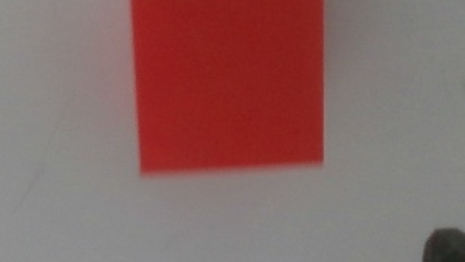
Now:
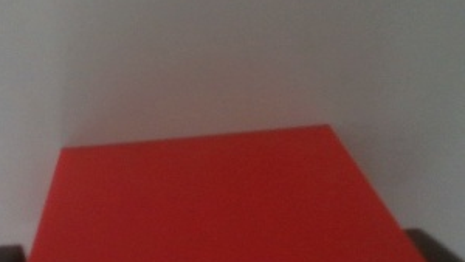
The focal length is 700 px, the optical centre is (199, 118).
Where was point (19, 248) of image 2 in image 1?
on the gripper
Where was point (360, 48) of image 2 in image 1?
out of view
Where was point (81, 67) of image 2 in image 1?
out of view
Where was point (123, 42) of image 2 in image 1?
out of view
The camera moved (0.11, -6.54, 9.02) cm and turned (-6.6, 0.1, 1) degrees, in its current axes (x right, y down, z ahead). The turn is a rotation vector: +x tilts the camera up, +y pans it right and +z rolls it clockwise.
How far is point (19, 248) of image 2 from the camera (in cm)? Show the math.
Same point in image 1: it moves with the camera, so can't triangulate
Estimated depth ≈ 11.8 cm
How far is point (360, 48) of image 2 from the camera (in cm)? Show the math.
Same point in image 1: out of view, so can't triangulate
Estimated depth ≈ 12.2 cm
